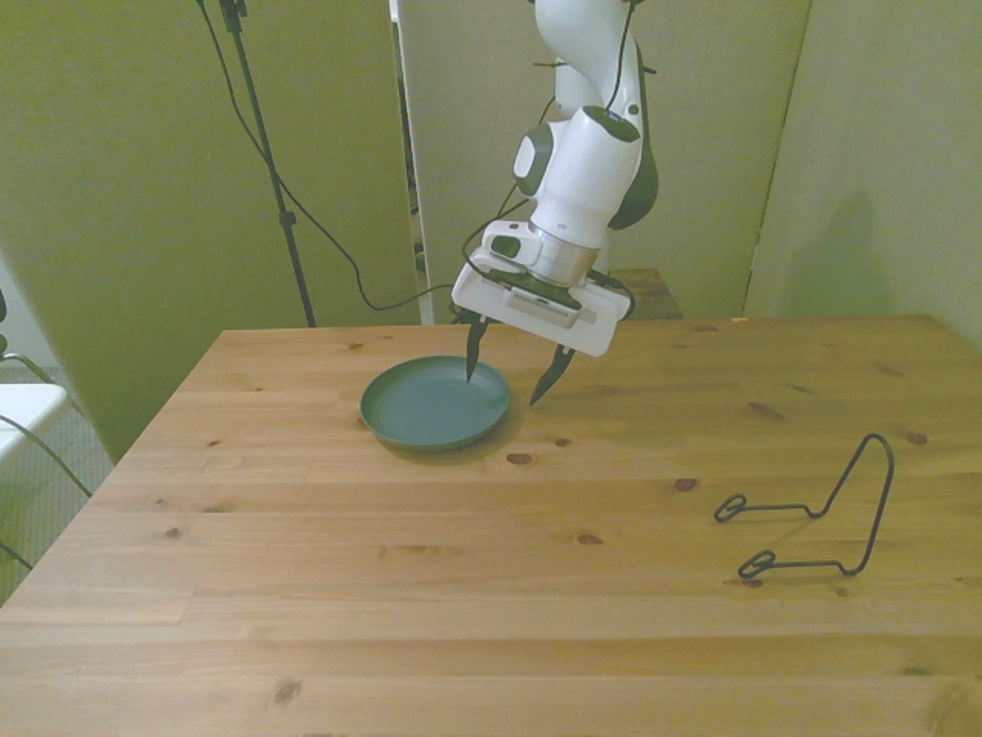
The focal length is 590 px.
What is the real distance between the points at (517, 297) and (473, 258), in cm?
6.9
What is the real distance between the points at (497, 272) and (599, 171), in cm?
16.2
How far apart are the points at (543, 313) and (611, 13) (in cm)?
38.1
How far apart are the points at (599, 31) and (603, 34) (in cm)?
0.7
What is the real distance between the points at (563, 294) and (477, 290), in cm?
10.1
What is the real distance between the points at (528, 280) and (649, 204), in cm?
18.8
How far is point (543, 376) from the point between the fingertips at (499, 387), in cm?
6.4
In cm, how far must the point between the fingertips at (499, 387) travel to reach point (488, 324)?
9.4
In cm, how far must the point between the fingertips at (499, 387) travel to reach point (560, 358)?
9.4
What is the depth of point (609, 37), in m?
0.733
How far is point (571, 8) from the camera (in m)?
0.720
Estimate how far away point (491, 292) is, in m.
0.700
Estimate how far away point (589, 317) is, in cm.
70.0
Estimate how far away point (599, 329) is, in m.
0.702
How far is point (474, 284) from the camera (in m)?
0.699
